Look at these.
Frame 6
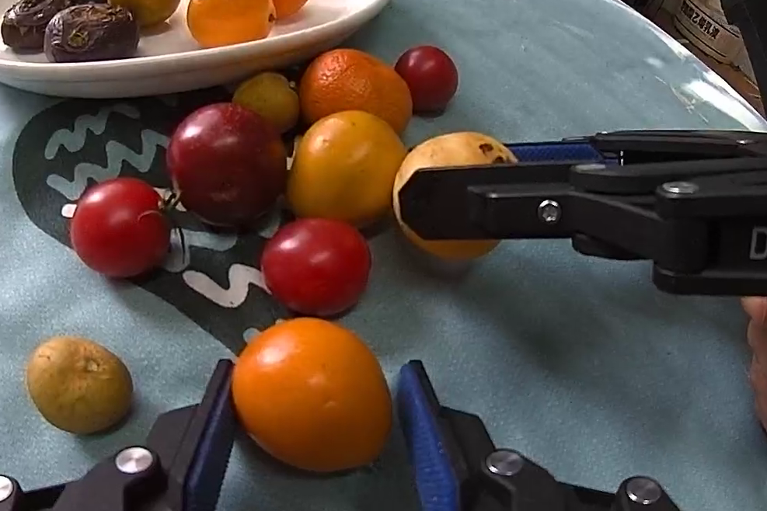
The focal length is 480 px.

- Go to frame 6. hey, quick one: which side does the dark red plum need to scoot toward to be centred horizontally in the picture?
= right
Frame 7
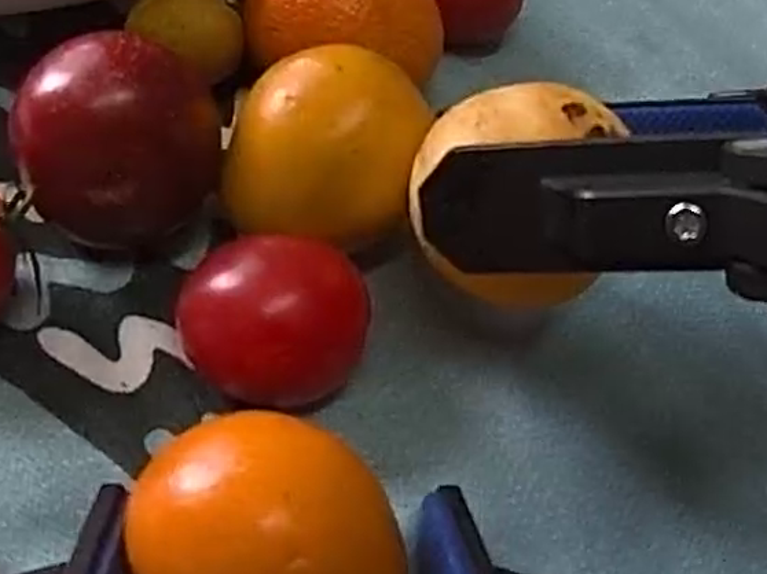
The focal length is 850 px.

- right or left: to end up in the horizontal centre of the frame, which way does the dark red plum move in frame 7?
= right
